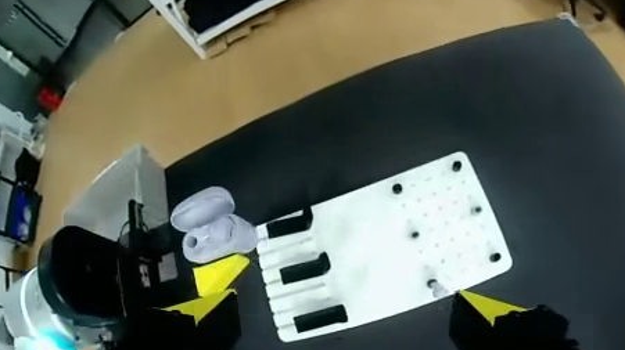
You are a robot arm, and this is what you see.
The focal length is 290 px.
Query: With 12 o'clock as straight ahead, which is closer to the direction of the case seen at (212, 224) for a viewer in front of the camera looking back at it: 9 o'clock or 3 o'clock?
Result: 3 o'clock
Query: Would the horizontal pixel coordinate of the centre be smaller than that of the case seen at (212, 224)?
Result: no
